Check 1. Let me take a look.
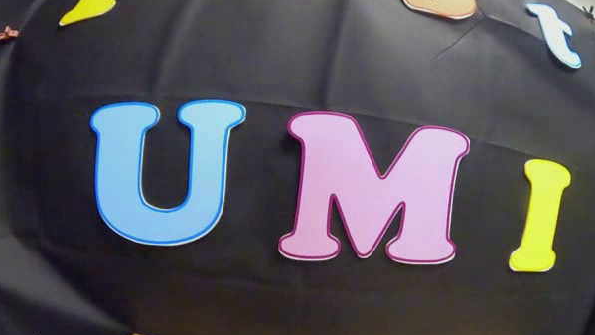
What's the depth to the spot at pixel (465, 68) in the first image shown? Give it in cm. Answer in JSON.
{"answer_cm": 64.4}
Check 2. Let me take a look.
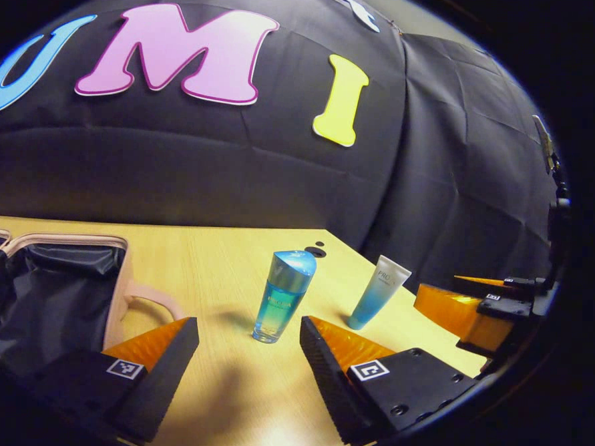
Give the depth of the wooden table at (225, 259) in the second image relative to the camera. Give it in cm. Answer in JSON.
{"answer_cm": 38.4}
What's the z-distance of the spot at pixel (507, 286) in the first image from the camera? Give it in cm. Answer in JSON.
{"answer_cm": 57.7}
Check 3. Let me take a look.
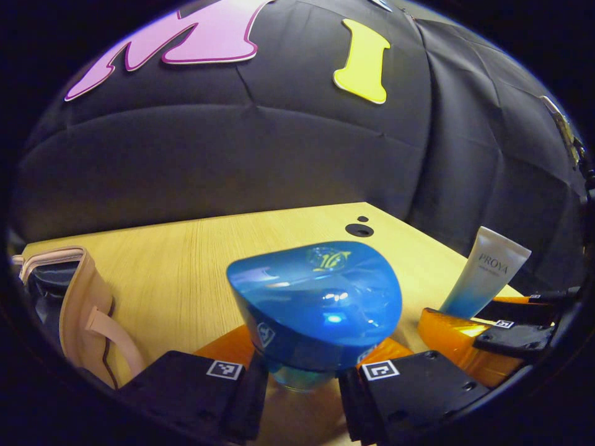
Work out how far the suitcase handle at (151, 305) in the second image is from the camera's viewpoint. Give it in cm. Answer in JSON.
{"answer_cm": 21.5}
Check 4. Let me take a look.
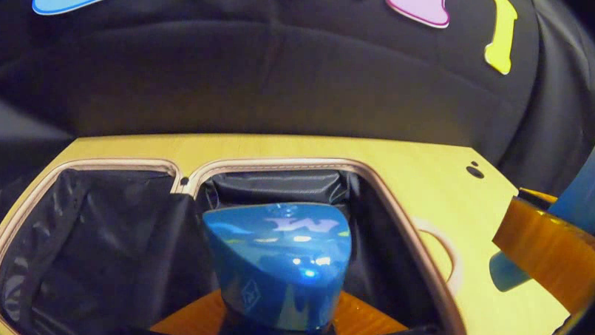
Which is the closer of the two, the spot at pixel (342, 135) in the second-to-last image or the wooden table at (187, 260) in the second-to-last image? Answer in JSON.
{"answer": "wooden table at (187, 260) in the second-to-last image"}
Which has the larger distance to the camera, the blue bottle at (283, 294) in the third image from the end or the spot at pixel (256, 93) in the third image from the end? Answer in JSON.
{"answer": "spot at pixel (256, 93) in the third image from the end"}
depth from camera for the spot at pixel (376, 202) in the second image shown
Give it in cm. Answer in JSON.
{"answer_cm": 70.5}
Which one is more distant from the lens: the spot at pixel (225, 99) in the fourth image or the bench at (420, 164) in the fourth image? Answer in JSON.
{"answer": "bench at (420, 164) in the fourth image"}
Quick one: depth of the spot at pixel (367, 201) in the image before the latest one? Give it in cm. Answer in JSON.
{"answer_cm": 49.0}
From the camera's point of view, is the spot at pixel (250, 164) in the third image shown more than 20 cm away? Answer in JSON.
{"answer": true}
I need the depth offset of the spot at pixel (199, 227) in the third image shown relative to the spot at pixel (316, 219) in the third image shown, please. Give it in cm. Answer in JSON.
{"answer_cm": -5.9}
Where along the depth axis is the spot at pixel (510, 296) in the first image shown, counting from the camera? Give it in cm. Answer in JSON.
{"answer_cm": 57.5}
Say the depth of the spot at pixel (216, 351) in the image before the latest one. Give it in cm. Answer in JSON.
{"answer_cm": 7.9}
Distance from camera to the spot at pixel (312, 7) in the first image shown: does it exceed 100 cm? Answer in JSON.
{"answer": false}
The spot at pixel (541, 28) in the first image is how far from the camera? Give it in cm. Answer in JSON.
{"answer_cm": 66.9}
